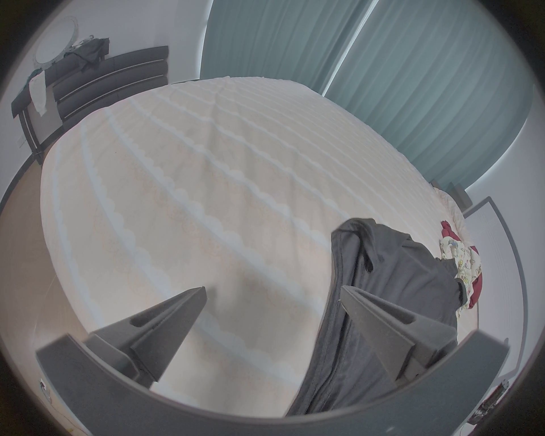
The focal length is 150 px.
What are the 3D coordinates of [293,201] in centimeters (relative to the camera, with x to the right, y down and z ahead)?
(3.3, -2.3, 21.3)

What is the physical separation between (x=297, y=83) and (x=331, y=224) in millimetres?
1258

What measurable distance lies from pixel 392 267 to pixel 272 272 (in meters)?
0.220

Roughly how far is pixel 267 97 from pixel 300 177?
1.398ft

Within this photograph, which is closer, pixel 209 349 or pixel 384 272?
pixel 209 349

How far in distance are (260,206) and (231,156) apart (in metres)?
0.103

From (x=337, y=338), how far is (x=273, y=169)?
248 millimetres

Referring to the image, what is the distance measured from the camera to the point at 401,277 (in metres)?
0.204

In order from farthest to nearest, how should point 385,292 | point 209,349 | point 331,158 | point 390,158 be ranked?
1. point 390,158
2. point 331,158
3. point 385,292
4. point 209,349

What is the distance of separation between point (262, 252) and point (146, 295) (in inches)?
4.87

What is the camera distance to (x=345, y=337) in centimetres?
12.8

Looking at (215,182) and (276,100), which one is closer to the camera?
(215,182)

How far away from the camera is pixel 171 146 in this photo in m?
0.198

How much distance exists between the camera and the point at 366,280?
0.581 ft

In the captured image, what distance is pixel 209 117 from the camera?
0.271 metres

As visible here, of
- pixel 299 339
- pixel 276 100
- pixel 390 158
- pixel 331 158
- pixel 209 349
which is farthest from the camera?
pixel 390 158

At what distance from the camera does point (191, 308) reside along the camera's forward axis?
2.91 inches

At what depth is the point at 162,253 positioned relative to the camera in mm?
124

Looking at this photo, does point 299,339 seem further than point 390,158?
No

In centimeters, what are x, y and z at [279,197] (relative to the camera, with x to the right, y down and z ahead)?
(1.2, -2.9, 20.8)

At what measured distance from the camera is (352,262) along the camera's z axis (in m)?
0.184

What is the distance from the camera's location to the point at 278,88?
0.594m

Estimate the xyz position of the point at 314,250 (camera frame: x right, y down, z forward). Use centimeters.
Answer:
(5.5, 4.2, 18.2)
